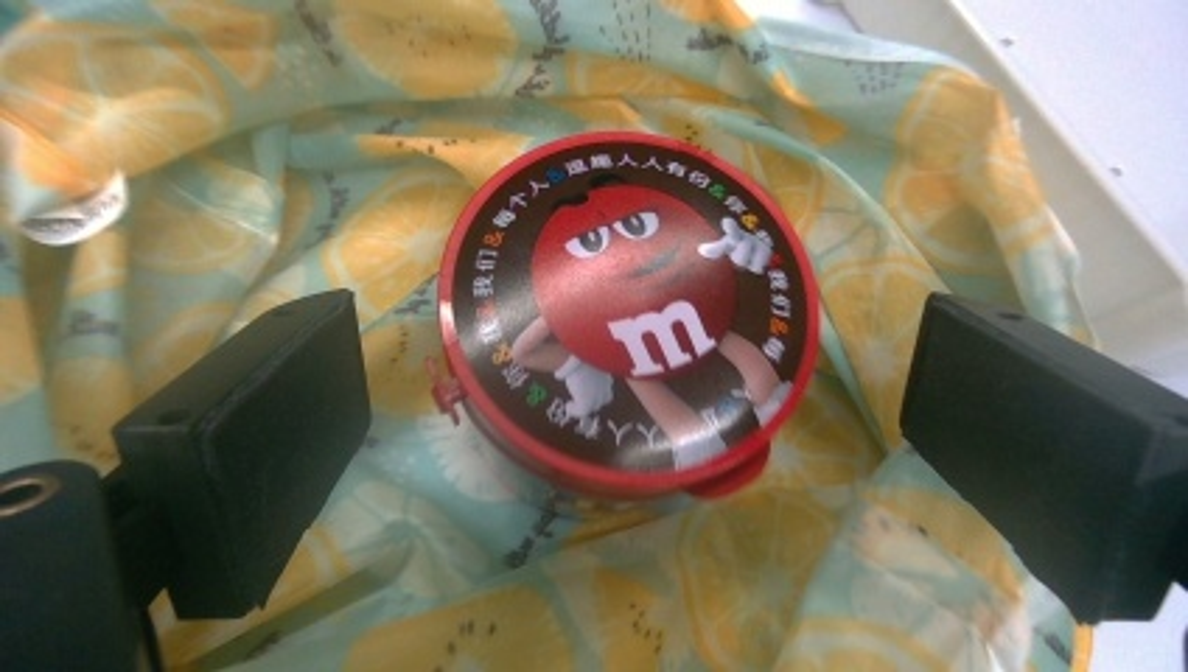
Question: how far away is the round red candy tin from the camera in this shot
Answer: 10.2 cm

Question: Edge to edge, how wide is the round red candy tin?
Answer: 6.2 cm

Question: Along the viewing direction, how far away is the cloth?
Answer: 16.4 cm

